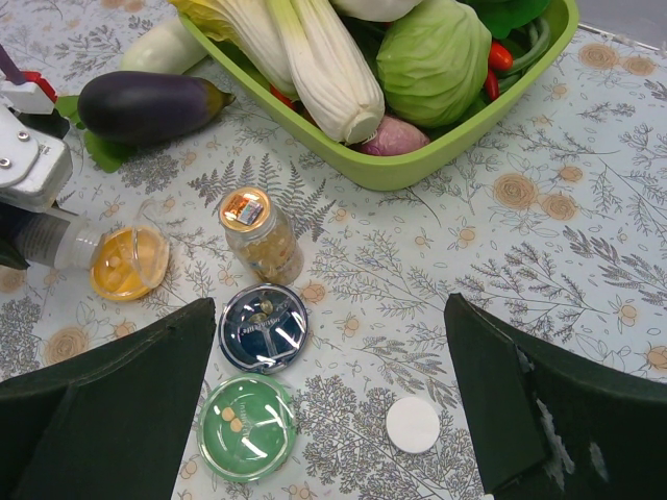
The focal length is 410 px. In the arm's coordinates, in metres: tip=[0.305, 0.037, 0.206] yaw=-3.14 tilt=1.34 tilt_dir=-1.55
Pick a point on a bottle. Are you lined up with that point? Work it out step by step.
Bottle: at (263, 242)
Spot straight below the gripper: (357, 389)
Gap right in the picture ≈ -0.062 m
Gap up in the picture ≈ 0.092 m
Picture right, in the arm's axes = (cos(yaw), sin(yaw)) = (cos(-3.14), sin(-3.14)) = (-1.000, -0.002)
Picture up, in the arm's axes = (-sin(yaw), cos(yaw)) = (0.002, -1.000)
Move = gap right * picture right + gap up * picture up = -0.062 * (-1.000, -0.002) + 0.092 * (0.002, -1.000) = (0.062, -0.092) m
Goal = tip + move = (0.305, 0.037) + (0.062, -0.092) = (0.367, -0.055) m
Distance to move = sqrt(0.062^2 + (-0.092)^2) = 0.111 m
Lined up (within 0.02 m)? 0.111 >= 0.02, so no
